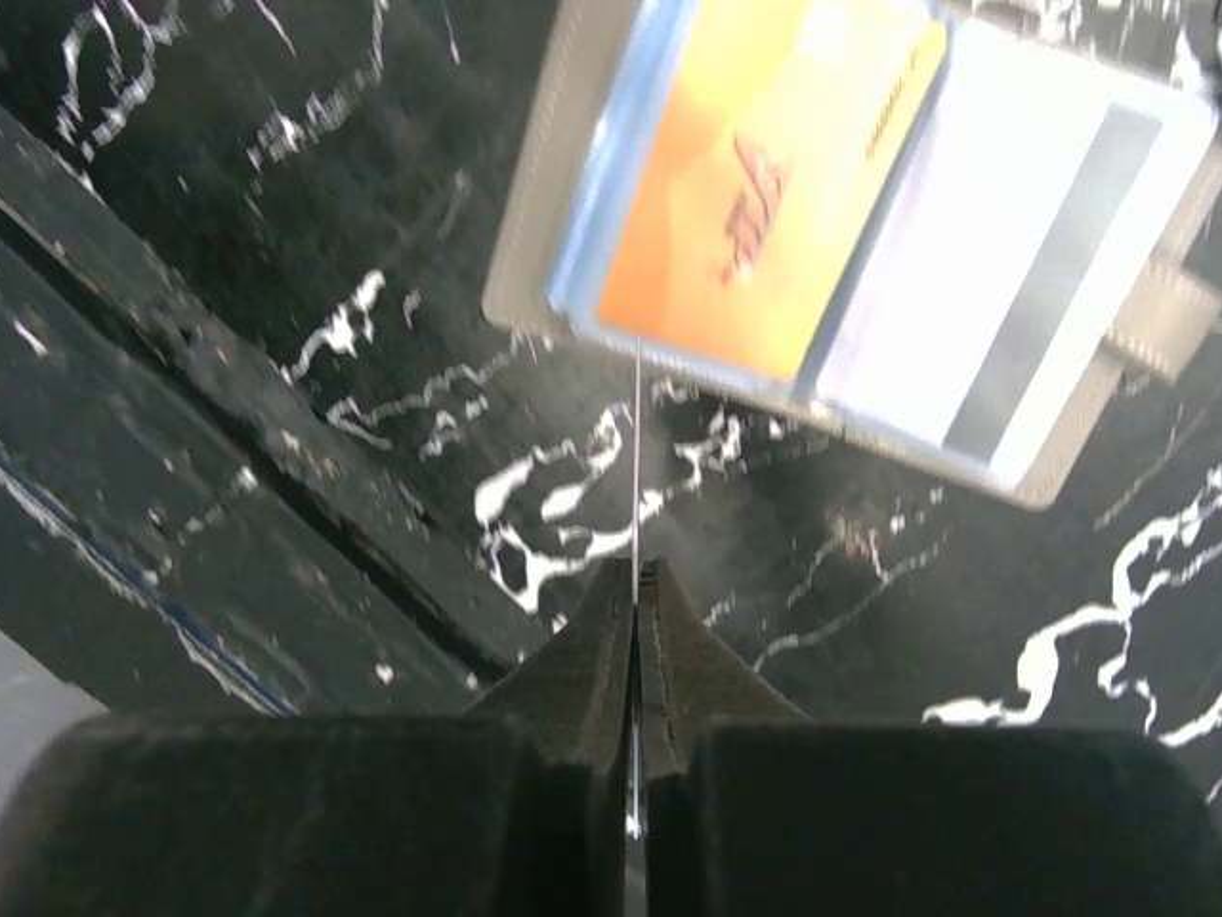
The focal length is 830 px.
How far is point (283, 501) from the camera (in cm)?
26.1
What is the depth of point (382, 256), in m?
0.226
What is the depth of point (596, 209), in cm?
19.2
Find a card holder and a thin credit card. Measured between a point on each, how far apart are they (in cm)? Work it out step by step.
Card holder: at (980, 287), depth ≈ 19.8 cm
Thin credit card: at (804, 75), depth ≈ 17.9 cm
Gap across the image ≈ 6.2 cm
Depth gap = 19.8 - 17.9 = 1.9 cm
Straight-line distance = √(gap across the image² + depth gap²) = √(6.2² + 1.9²) = 6.5 cm
